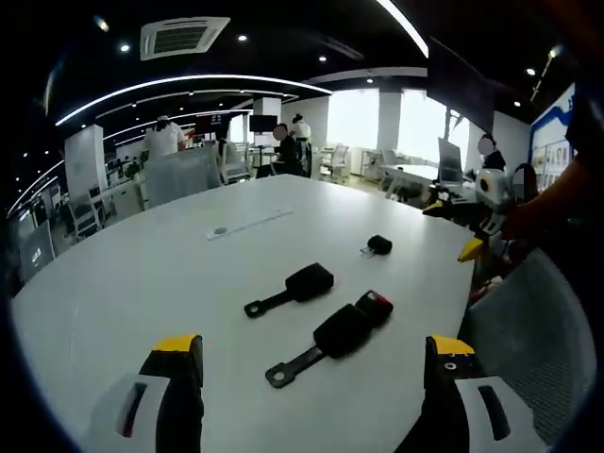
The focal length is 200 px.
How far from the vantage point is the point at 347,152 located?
451.5 cm

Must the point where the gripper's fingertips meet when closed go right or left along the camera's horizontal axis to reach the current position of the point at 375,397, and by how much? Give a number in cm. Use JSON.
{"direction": "right", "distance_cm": 7.2}

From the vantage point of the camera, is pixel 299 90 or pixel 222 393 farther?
pixel 299 90

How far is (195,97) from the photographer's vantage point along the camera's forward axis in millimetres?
4016

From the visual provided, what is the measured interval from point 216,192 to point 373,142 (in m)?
4.310

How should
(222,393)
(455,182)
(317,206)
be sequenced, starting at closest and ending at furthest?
(222,393) < (317,206) < (455,182)

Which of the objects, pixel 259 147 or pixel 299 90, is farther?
pixel 299 90

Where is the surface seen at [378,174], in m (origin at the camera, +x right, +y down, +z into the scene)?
(1.559, -1.544, 4.258)

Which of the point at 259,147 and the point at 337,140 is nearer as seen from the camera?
the point at 259,147

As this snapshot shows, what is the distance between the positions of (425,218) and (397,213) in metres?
0.113

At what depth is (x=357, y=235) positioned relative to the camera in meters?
0.519

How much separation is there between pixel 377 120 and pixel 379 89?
0.842 meters

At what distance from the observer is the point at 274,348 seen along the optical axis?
23.8 centimetres

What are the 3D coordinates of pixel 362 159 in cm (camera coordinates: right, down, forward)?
(124.4, -195.8, 444.6)

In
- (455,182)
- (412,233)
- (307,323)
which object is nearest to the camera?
(307,323)

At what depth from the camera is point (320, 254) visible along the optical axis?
439 mm

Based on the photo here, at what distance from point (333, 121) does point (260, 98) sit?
2.389 meters

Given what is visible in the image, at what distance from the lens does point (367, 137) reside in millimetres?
4167

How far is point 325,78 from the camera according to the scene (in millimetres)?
3806

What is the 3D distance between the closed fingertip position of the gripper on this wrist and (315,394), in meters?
0.137

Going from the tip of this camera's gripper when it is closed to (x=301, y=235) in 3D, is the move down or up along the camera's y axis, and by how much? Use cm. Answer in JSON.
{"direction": "up", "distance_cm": 7.3}

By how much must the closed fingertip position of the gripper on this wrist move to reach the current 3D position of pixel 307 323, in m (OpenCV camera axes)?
(-0.010, 0.063, 0.163)

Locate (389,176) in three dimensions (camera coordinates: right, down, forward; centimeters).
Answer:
(94.3, -77.6, 220.8)

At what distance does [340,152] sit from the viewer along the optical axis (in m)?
4.045

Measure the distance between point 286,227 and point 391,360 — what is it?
0.421 metres

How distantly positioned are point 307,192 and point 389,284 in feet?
1.935

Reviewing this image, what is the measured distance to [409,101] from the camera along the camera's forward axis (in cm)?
319.6
